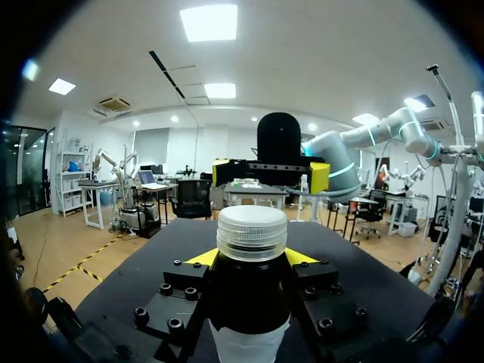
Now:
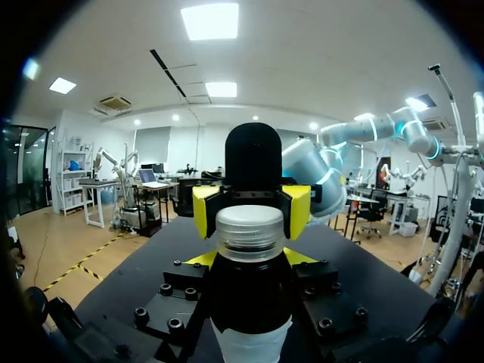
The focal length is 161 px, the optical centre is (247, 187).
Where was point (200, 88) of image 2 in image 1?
[198, 89]
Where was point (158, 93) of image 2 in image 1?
[157, 94]
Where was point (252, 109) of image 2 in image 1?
[251, 110]
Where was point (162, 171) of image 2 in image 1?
[161, 172]
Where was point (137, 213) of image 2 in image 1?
[136, 214]
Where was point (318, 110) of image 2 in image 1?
[316, 111]
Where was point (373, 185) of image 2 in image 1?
[372, 186]
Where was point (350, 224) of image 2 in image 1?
[349, 224]
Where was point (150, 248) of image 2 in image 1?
[150, 249]
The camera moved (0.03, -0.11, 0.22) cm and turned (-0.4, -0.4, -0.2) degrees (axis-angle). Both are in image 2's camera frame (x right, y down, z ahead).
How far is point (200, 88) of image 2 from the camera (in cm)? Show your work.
Same point in image 1: (198, 89)
Lens distortion: too large to triangulate
Depth by eye: about 226.3 cm
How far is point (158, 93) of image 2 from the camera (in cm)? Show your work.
Same point in image 1: (157, 94)
Lens distortion: too large to triangulate
Depth by eye: about 220.7 cm
